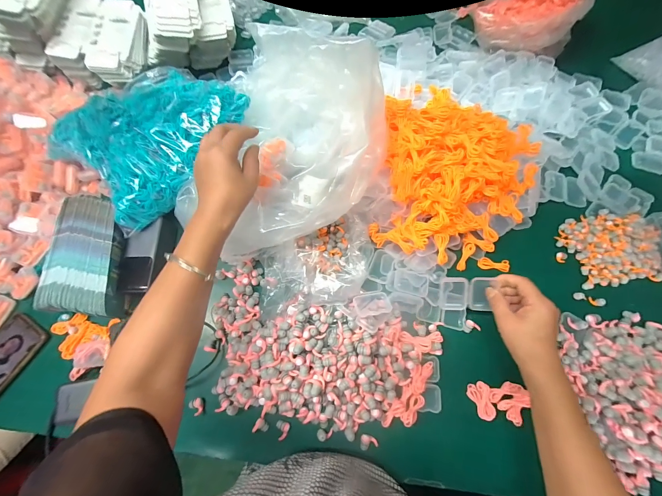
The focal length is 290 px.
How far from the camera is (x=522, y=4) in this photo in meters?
0.611

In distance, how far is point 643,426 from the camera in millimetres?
366

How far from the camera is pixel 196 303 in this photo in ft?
1.007

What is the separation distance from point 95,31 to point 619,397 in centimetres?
106.4

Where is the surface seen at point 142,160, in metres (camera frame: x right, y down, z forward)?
(-0.292, -0.136, 0.441)

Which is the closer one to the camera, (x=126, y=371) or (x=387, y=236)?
(x=126, y=371)

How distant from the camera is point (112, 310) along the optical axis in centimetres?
42.0

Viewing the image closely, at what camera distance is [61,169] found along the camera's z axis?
0.502 m

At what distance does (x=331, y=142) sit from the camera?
0.436 metres

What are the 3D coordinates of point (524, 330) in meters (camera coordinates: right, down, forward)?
(0.230, 0.099, 0.340)

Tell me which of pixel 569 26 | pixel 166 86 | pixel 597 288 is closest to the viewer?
pixel 597 288

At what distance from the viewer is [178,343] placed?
0.291 meters

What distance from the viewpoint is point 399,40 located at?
24.18 inches

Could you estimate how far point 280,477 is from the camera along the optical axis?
0.289 metres

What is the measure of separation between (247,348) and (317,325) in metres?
0.109

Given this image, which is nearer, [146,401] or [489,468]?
[146,401]

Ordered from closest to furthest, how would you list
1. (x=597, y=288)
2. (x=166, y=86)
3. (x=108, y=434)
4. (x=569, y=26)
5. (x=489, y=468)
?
(x=108, y=434) → (x=489, y=468) → (x=597, y=288) → (x=166, y=86) → (x=569, y=26)

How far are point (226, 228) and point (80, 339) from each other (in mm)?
348

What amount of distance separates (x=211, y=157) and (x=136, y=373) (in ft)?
0.732

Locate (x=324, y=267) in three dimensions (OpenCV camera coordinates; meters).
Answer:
(-0.010, 0.032, 0.465)

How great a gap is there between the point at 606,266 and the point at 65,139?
88.9 cm

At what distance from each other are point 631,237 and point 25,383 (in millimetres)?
1021
